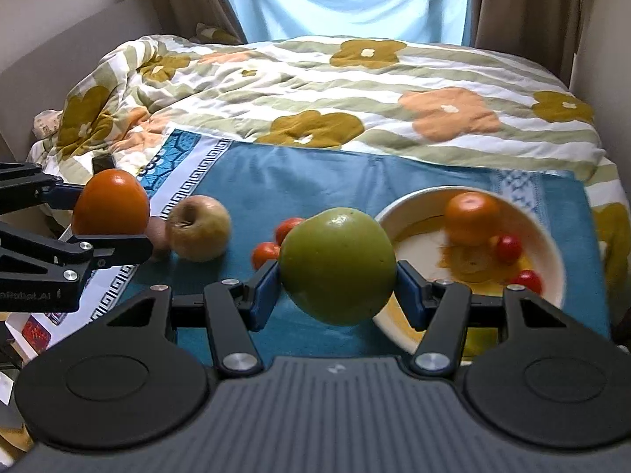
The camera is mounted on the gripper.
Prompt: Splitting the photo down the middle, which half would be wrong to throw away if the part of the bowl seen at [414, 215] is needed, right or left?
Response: Right

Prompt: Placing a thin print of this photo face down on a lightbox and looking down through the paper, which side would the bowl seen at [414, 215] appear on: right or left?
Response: Left

